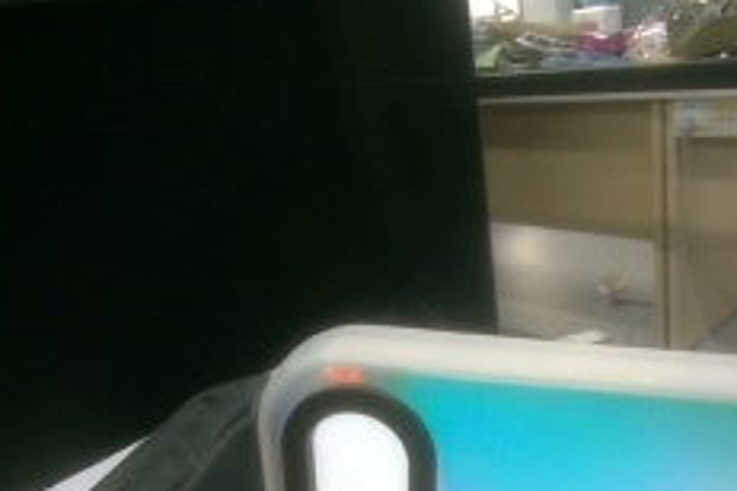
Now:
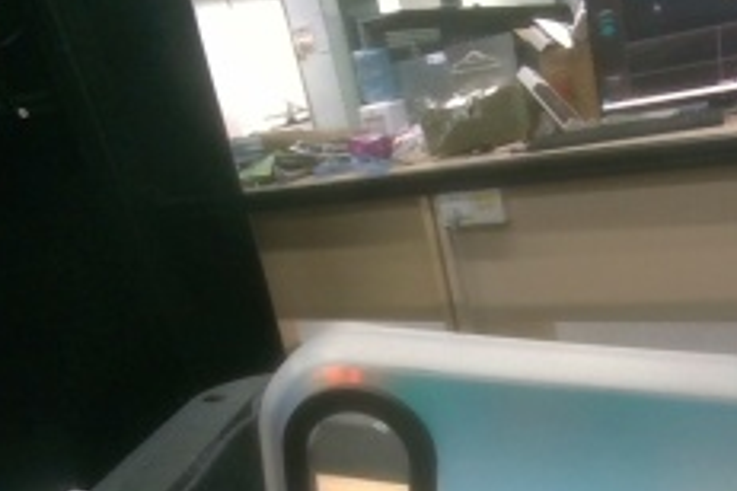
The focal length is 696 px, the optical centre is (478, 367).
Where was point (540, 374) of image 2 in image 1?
moved
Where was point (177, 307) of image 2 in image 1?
[394, 192]
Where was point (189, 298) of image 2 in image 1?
[408, 184]
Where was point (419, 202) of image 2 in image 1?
[650, 107]
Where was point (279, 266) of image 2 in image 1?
[488, 164]
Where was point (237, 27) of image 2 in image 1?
out of view
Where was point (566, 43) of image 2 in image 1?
out of view
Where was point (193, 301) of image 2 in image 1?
[410, 187]
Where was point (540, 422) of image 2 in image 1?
moved
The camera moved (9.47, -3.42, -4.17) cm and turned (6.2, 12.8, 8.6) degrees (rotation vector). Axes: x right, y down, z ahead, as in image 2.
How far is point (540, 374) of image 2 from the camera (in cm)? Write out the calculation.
Match in image 1: it moved, so can't triangulate
Estimated depth ≈ 7.6 cm
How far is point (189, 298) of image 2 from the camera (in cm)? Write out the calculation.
Match in image 1: (408, 184)
Lens distortion: small
Corrected for the turn = (408, 184) rotated by (-6.2, -12.8, -8.6) degrees = (226, 280)
Shift in x = 226 − 189 = 37 px
Pixels from centre = 226 − 478 = -252 px
Depth = (focal length × move right − pixels from centre × move ahead) / shift = (696 × 9.47 − (-252) × (-4.17)) / 37 = (6591.12 − 1050.84) / 37 = 5540.28 / 37 = 149.7 cm
